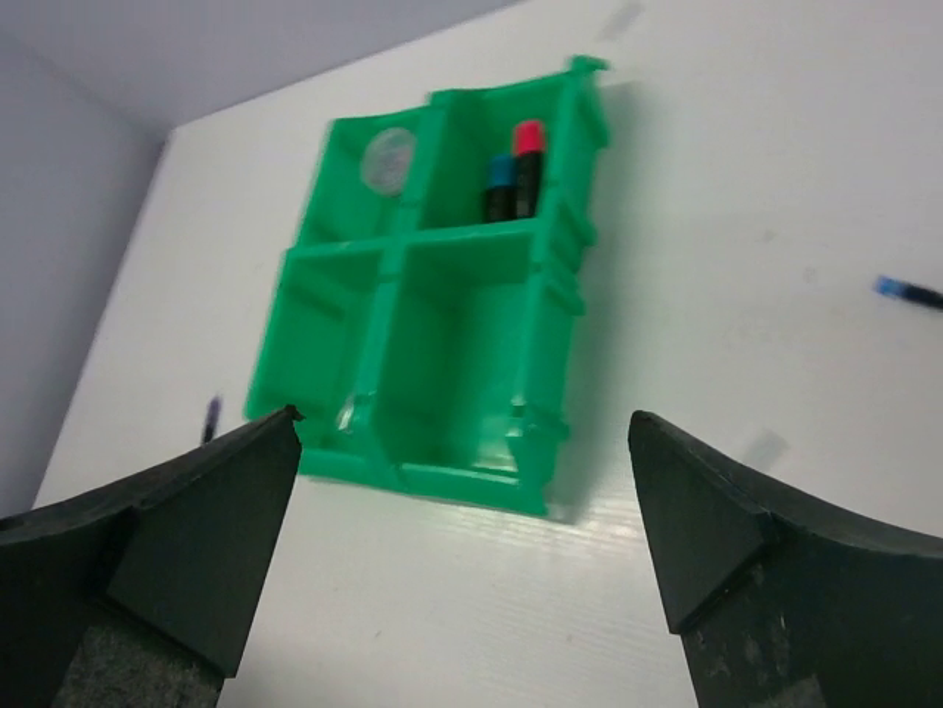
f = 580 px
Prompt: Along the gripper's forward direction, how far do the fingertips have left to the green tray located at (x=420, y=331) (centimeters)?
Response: 19.8

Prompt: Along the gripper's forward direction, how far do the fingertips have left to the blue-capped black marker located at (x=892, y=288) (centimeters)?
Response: 15.7

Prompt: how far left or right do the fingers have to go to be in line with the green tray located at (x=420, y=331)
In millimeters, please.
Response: 42 to the left

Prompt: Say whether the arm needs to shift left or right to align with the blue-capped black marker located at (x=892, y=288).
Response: right

